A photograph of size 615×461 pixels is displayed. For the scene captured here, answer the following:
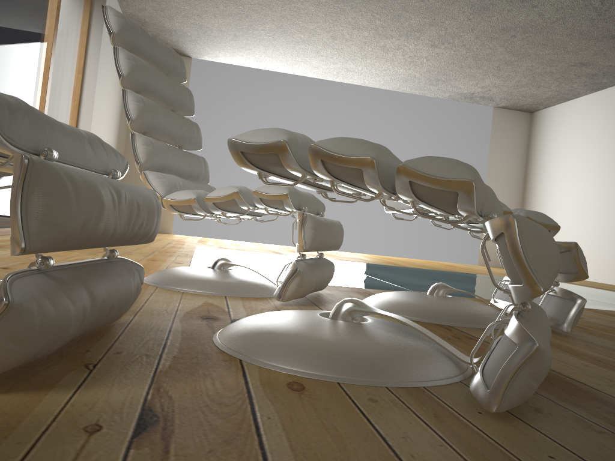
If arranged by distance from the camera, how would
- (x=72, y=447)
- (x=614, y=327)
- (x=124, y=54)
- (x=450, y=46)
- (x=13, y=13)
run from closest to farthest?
(x=72, y=447), (x=124, y=54), (x=614, y=327), (x=13, y=13), (x=450, y=46)

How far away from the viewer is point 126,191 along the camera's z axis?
939 millimetres

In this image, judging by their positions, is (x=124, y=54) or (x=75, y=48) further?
(x=75, y=48)

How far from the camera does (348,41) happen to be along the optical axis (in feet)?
20.0

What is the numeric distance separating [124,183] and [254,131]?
26cm

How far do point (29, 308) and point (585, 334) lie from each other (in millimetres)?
1711

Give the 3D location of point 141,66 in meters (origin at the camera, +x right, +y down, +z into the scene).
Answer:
(-0.60, -0.54, 1.93)

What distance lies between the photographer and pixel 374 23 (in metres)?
5.49

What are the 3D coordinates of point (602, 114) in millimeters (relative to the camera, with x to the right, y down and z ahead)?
(3754, -1278, 6785)

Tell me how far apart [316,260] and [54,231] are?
1.39 m

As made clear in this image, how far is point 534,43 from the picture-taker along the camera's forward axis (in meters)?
5.57

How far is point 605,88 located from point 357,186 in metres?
6.93

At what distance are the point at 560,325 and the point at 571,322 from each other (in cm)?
3

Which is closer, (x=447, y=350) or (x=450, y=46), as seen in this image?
(x=447, y=350)

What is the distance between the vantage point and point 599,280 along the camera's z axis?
6.52 m

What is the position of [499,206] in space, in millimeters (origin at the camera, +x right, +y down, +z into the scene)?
(444, -19, 1227)

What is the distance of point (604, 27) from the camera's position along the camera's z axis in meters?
5.02

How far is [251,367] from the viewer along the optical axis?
918 millimetres

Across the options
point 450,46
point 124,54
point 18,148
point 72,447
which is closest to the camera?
point 72,447

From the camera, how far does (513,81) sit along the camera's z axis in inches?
271

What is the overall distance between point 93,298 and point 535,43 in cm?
576

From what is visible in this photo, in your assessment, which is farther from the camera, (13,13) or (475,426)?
(13,13)

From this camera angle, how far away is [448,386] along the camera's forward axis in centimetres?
93
